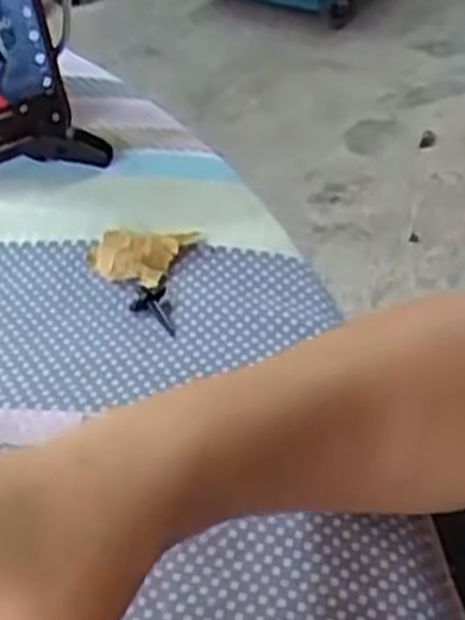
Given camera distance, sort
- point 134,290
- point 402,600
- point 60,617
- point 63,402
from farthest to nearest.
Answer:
point 134,290, point 63,402, point 402,600, point 60,617

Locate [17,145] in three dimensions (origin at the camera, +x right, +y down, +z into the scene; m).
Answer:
(-0.116, -0.087, 0.519)

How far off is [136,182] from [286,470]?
25.2cm

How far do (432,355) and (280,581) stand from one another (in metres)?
0.092

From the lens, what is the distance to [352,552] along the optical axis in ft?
1.055

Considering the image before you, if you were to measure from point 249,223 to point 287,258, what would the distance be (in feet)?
0.106

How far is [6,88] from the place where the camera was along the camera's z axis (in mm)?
513

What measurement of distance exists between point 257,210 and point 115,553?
28.4cm

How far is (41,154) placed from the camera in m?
0.516

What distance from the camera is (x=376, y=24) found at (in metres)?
2.375

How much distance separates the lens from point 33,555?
20.3cm

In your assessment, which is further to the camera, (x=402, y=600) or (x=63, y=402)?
(x=63, y=402)

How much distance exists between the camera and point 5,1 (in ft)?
1.648

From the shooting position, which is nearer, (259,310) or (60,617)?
(60,617)

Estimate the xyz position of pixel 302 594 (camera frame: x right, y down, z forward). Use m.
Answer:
(0.024, 0.097, 0.311)

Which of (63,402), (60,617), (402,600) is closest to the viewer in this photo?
(60,617)

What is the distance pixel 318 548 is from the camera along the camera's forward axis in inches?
12.73

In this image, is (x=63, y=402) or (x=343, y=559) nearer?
(x=343, y=559)

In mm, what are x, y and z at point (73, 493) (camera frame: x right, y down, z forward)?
(-38, 43, 218)

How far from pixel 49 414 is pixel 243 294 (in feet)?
0.343

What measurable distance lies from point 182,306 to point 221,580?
0.142 metres

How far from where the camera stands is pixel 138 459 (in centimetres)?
23.4

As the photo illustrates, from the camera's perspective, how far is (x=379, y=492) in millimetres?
309
